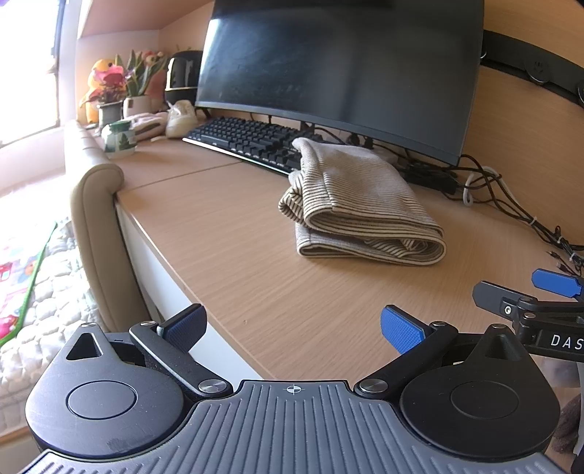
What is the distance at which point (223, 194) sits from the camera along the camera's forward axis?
1.108ft

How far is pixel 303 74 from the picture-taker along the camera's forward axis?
43.0 centimetres

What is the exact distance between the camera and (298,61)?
0.426 metres

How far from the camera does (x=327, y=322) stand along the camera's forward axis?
0.187 metres

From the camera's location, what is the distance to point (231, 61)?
0.521 meters

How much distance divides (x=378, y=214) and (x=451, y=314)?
0.372 ft

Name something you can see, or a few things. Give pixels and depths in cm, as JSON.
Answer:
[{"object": "light wooden desk", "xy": [237, 233], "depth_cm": 26.8}, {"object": "black keyboard", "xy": [248, 140], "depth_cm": 48.3}, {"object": "folded beige-and-dark striped knit garment", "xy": [360, 204], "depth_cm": 23.1}]

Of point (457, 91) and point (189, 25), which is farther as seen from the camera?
point (189, 25)

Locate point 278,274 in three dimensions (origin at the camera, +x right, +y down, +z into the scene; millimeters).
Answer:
(-12, 24, 224)

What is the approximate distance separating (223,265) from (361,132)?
317 mm

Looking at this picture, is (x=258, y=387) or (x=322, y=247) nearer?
(x=258, y=387)

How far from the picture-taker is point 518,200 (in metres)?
0.399

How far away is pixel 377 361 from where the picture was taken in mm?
162

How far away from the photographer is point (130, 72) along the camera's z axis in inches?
26.57

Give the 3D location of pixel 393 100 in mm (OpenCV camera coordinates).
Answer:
(152, -221, 352)

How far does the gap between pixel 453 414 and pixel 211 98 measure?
0.725 metres

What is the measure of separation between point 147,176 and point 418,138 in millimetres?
413

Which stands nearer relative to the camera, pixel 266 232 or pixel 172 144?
pixel 266 232
